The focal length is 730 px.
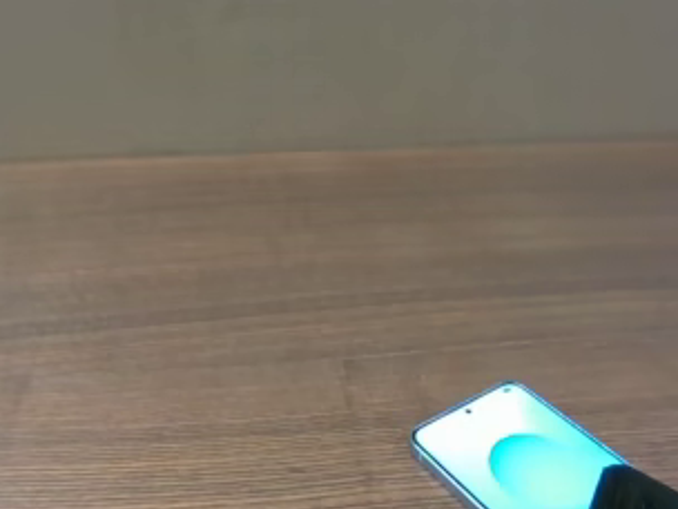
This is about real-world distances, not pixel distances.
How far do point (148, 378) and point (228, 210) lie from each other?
0.189 m

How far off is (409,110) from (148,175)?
0.745 feet

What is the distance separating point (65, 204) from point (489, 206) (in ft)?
1.038

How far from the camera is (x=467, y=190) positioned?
57.1 centimetres

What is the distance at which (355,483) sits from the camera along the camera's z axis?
0.316 meters

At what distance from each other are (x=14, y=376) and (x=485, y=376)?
0.243 metres

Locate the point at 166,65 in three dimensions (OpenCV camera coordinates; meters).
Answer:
(-0.140, -0.152, 0.570)

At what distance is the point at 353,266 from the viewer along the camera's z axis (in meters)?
0.469

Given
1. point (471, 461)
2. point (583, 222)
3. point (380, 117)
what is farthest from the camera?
point (380, 117)

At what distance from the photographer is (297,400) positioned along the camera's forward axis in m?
0.359

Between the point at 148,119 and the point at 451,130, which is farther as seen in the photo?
the point at 451,130

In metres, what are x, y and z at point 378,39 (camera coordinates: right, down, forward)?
(0.030, -0.174, 0.589)

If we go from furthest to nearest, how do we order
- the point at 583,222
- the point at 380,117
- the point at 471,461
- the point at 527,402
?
the point at 380,117 > the point at 583,222 > the point at 527,402 > the point at 471,461

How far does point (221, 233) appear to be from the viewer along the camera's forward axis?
19.56 inches

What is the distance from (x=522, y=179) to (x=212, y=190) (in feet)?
0.800

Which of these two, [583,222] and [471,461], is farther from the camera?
[583,222]

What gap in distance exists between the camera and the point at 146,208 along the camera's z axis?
1.723 ft

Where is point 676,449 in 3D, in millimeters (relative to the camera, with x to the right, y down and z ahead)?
(151, 88, 346)

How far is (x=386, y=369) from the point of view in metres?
0.383

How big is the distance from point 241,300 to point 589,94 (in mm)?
385

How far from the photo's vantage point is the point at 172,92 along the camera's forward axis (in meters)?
0.582

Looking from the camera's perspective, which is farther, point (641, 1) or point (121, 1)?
point (641, 1)

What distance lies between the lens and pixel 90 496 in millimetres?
298
